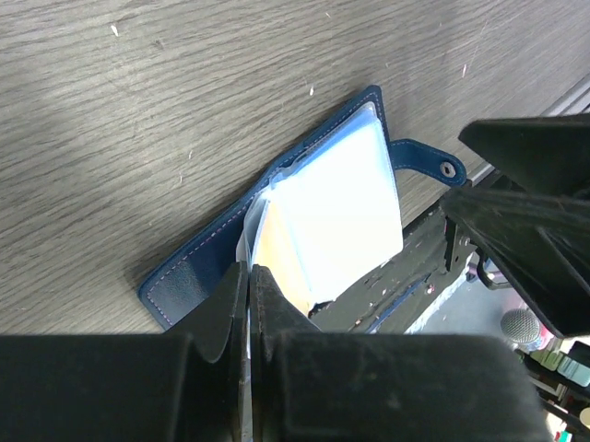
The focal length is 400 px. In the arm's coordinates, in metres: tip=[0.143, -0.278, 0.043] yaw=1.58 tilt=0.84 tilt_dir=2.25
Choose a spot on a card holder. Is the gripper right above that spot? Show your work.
Card holder: pixel (179, 284)
Spot straight below the gripper: (201, 246)
Offset right in the picture ~ -0.011 m
Offset up in the picture ~ -0.015 m
Picture right, in the arm's axes = (cos(yaw), sin(yaw)) = (cos(1.58), sin(1.58)) = (-0.009, 1.000)
Picture up, in the arm's axes = (-sin(yaw), cos(yaw)) = (-1.000, -0.009)
Move = offset right * picture right + offset up * picture up = -0.011 * (-0.009, 1.000) + (-0.015) * (-1.000, -0.009) = (0.015, -0.011) m
New position = tip + move = (0.143, -0.278) + (0.015, -0.011) = (0.158, -0.289) m
Length of the move = sqrt(0.015**2 + (-0.011)**2) = 0.019 m
Lined up (within 0.02 m)? 0.019 < 0.02, so yes
